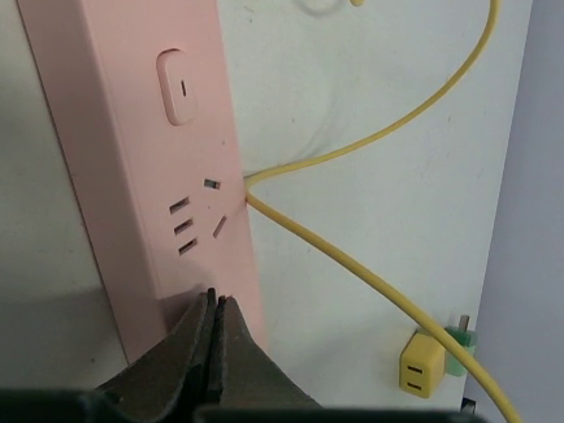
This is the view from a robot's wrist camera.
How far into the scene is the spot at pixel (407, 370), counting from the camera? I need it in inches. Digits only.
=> 17
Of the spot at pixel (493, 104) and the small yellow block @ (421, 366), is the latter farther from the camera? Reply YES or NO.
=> NO
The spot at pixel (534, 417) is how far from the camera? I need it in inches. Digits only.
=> 28
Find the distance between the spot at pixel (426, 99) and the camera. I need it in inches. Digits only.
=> 15
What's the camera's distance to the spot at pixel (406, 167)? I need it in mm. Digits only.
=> 359
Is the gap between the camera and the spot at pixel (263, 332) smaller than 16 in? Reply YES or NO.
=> YES
